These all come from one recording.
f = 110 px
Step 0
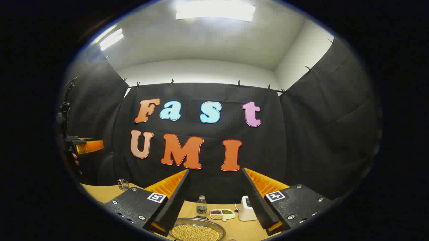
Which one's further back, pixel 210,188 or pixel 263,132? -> pixel 263,132
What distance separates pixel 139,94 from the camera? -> 84.9cm
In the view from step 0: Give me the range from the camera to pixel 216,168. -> 60.6cm
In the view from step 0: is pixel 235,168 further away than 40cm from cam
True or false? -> true
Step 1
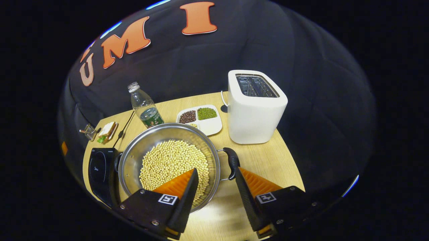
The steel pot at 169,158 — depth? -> 26.4cm
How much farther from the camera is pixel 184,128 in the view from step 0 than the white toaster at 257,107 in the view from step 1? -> 49.4cm
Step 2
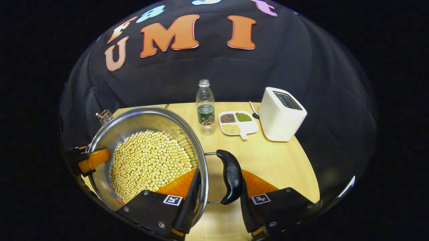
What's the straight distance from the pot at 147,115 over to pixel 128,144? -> 9.5cm
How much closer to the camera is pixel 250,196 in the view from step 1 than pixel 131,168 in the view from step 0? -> 53.1cm
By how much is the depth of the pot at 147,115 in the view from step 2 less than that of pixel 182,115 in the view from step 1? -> 20.5cm
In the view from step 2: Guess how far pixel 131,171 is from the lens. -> 14.1cm
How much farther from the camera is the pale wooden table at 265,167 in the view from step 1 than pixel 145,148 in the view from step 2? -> 4.6cm
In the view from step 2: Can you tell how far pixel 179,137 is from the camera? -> 18.3cm
